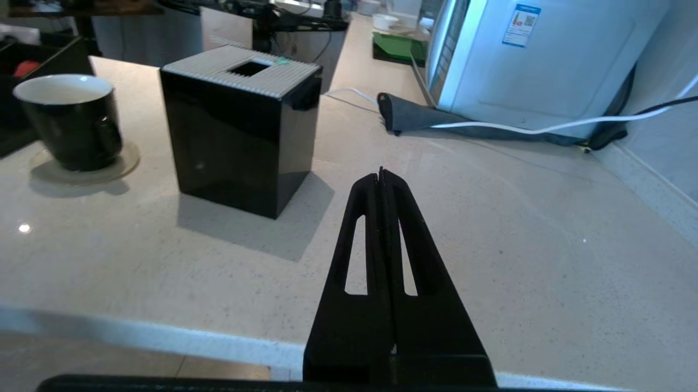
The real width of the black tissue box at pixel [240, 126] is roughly 6.6 inches.
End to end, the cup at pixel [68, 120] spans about 4.7 inches.
